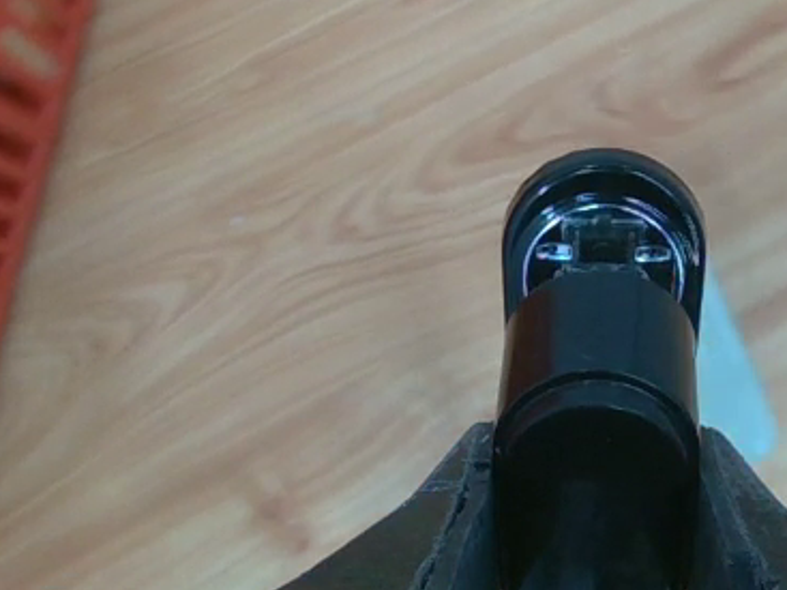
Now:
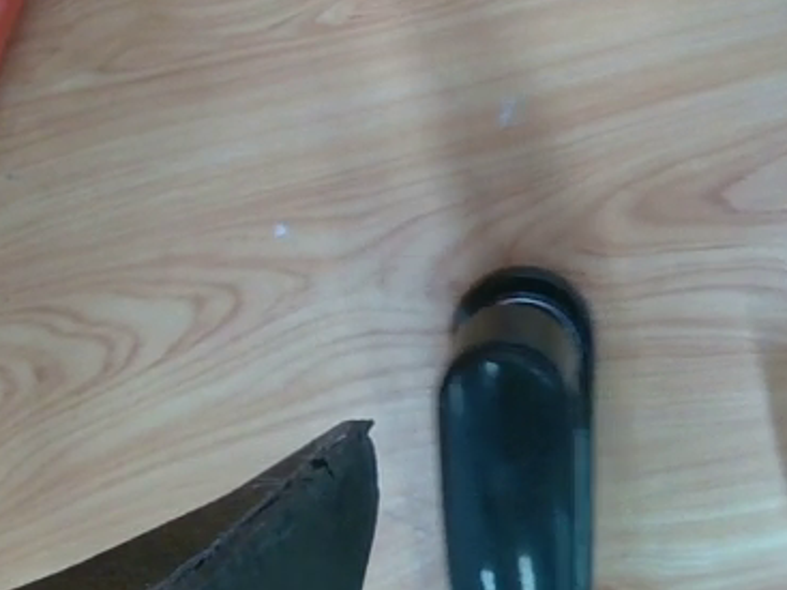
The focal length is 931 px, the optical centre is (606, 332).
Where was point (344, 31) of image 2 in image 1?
[257, 90]
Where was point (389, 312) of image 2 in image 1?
[311, 256]
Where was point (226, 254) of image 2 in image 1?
[204, 242]
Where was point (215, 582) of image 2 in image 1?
on the gripper
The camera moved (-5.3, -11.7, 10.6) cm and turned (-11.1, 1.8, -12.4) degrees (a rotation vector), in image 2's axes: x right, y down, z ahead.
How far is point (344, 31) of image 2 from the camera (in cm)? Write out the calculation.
Match in image 1: (257, 90)
Lens distortion: small
With the camera's turn undone = (257, 90) rotated by (11.1, -1.8, 12.4) degrees = (280, -201)
Shift in y = -201 - 31 = -232 px
Pixels from centre = -201 - 332 = -533 px
Depth = (focal length × move down - pixels from centre × move ahead) / shift = (931 × (-11.7) - (-533) × 10.6) / (-232) = (-10892.7 - (-5649.8)) / (-232) = -5242.9 / (-232) = 22.6 cm
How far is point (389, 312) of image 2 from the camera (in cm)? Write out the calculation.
Match in image 1: (311, 256)
Lens distortion: small
With the camera's turn undone = (311, 256) rotated by (11.1, -1.8, 12.4) degrees = (310, -1)
Shift in y = -1 - 312 = -313 px
Pixels from centre = -1 - 332 = -333 px
Depth = (focal length × move down - pixels from centre × move ahead) / shift = (931 × (-11.7) - (-333) × 10.6) / (-313) = (-10892.7 - (-3529.8)) / (-313) = -7362.9 / (-313) = 23.5 cm
